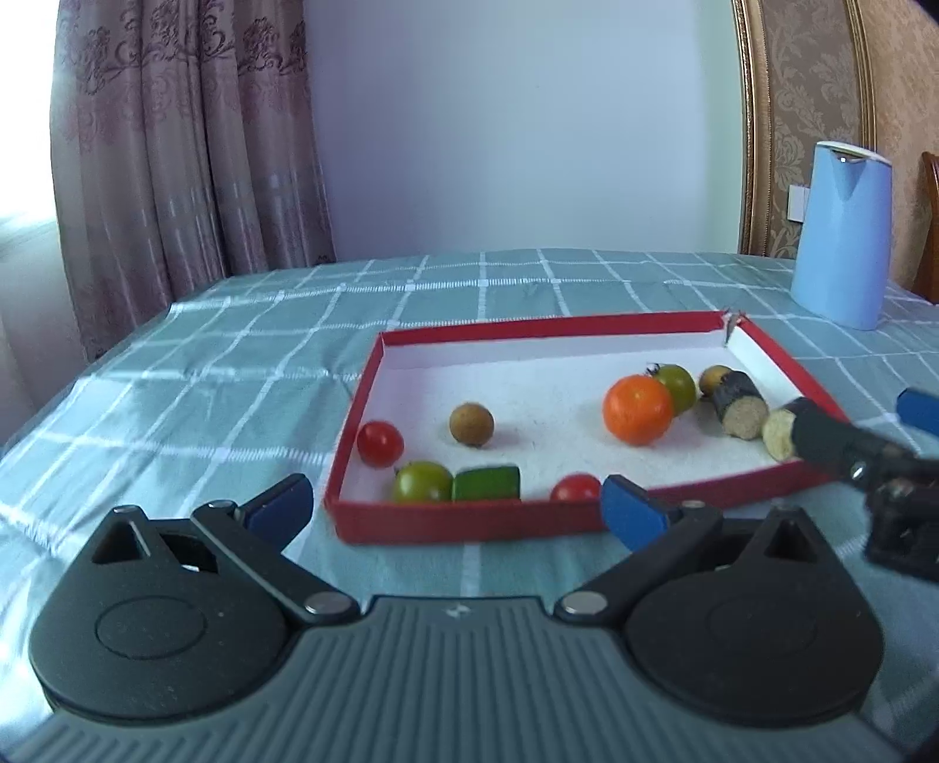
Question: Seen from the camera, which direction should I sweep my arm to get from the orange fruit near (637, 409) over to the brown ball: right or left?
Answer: left

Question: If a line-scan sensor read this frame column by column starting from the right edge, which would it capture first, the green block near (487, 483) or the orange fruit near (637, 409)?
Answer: the orange fruit

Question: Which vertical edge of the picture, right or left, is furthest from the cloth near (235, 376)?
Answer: right

